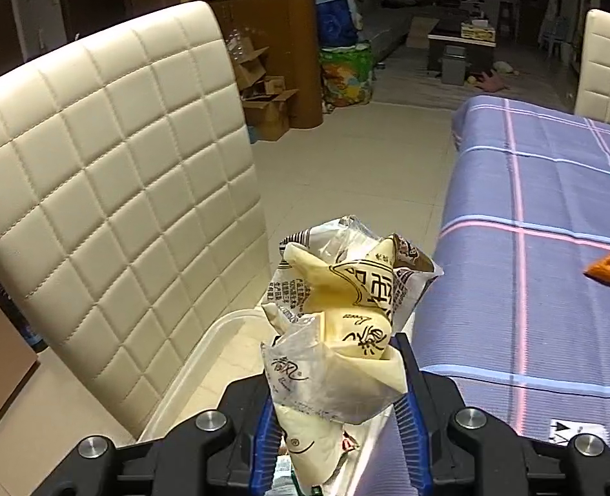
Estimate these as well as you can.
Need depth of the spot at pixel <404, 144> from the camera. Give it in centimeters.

212.8 centimeters or so.

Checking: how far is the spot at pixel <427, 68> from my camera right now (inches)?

It's about 125.2 inches away.

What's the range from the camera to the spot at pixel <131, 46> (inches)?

14.6 inches, roughly.

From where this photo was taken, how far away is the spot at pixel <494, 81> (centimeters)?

286.2 centimeters from the camera.

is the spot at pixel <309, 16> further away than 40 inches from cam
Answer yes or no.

yes

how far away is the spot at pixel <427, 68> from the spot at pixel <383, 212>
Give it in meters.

2.235 meters or so.

